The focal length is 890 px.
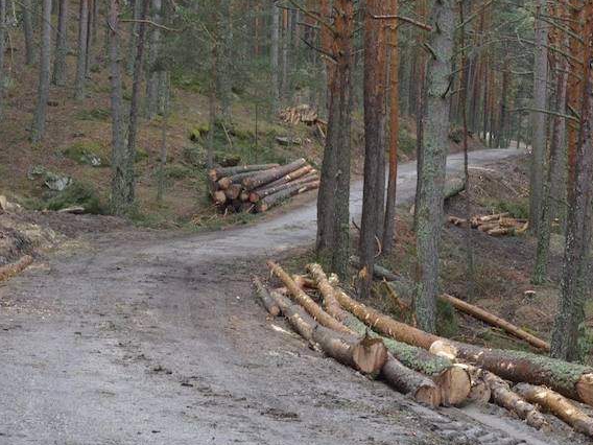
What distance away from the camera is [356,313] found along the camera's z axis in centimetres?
1317

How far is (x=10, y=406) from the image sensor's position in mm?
7271

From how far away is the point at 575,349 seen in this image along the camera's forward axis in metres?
14.3

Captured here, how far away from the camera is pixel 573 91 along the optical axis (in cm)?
2046

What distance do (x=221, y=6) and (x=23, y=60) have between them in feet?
52.2

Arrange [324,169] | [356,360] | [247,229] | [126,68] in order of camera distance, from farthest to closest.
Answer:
[126,68] > [247,229] > [324,169] > [356,360]

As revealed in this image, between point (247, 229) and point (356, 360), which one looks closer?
point (356, 360)

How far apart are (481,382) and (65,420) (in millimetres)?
4356

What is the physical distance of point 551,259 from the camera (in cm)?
2480

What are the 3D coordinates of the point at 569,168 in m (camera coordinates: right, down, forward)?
(7.70, -1.52, 24.84)

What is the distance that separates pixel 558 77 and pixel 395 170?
5.15 meters

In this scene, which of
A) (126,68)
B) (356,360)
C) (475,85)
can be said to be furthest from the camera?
(475,85)

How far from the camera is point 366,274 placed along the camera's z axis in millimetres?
15628

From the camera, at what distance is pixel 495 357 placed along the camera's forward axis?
10.2 metres

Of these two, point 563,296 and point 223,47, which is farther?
point 223,47

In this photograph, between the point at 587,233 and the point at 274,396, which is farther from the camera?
the point at 587,233

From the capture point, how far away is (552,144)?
2078cm

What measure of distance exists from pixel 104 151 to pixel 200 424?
82.7 ft

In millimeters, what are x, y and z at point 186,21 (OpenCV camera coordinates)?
(-3266, -5966, 26447)

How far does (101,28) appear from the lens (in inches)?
2167

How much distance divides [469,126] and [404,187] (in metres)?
31.1

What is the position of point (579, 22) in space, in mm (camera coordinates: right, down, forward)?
(4315, -3043, 13412)

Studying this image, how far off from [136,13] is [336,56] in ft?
43.1
